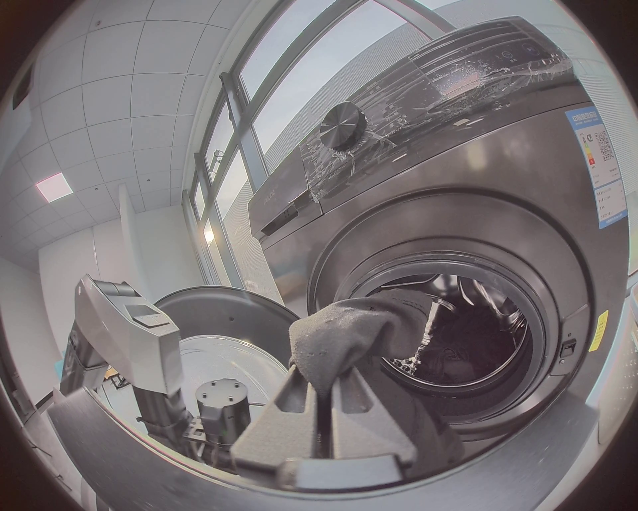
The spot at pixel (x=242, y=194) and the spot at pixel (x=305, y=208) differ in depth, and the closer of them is the spot at pixel (x=305, y=208).
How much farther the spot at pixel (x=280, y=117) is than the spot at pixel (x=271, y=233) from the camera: 77.6 cm.
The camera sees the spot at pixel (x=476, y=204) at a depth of 12.3 cm.
